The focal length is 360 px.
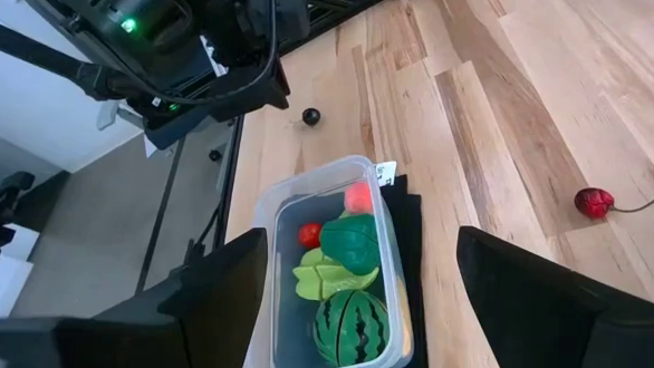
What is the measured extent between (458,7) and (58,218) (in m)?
3.561

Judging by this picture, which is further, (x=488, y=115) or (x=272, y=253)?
(x=488, y=115)

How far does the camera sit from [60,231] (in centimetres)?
287.8

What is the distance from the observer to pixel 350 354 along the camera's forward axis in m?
0.249

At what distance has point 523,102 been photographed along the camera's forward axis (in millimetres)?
345

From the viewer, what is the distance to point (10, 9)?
2.150 meters

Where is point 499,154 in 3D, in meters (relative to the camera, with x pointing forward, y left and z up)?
(0.331, -0.160, 0.027)

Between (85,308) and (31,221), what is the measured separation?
1791mm

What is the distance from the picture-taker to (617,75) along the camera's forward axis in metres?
0.309

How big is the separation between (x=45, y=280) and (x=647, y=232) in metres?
3.294

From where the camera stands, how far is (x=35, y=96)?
259.8cm

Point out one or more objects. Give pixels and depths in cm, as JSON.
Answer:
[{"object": "small white tag", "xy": [387, 172], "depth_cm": 38.6}]

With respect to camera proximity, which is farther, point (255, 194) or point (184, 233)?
point (184, 233)

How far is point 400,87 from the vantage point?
446mm

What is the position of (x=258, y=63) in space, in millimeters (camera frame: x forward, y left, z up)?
(321, 61, 107)

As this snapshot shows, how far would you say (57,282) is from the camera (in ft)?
8.103

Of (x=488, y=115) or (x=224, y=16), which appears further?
(x=488, y=115)

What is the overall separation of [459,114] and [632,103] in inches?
5.61
